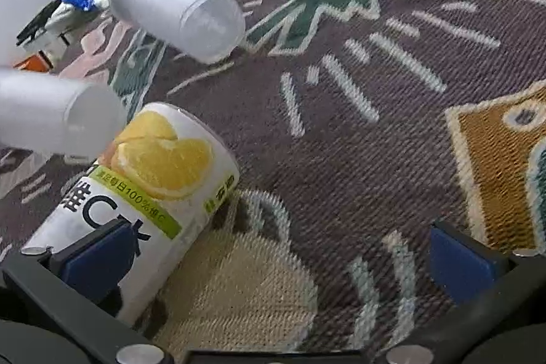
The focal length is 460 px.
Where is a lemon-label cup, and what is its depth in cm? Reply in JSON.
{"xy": [165, 173], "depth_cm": 19.1}
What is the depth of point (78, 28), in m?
1.97
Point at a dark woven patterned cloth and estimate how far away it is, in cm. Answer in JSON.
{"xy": [538, 81], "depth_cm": 19.2}
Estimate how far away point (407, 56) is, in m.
0.25
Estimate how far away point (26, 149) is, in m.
0.37
